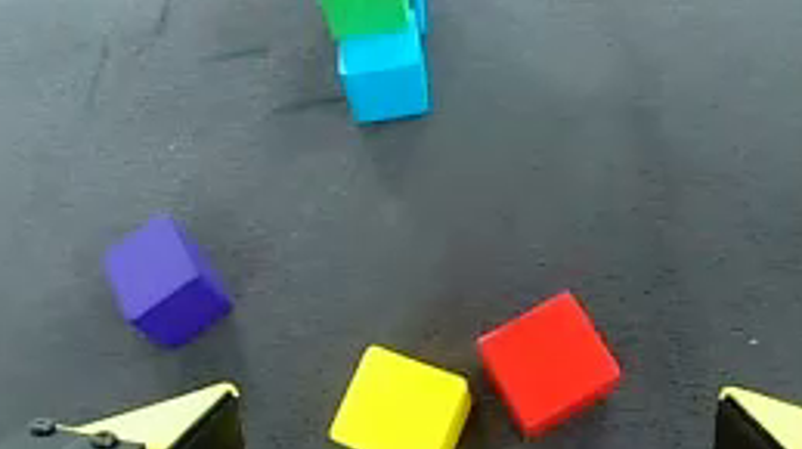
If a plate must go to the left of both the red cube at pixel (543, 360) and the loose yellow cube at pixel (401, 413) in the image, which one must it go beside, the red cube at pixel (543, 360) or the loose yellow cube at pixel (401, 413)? the loose yellow cube
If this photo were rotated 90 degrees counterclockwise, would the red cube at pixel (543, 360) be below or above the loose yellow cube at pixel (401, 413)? above
